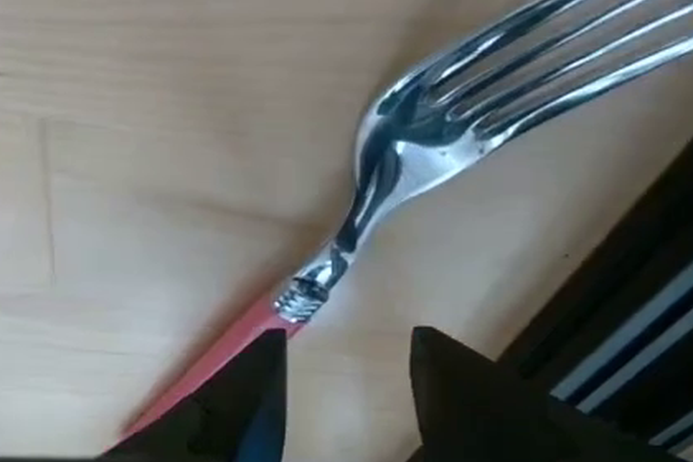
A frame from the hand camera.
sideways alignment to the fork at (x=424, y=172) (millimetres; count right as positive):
13
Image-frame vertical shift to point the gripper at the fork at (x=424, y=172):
up
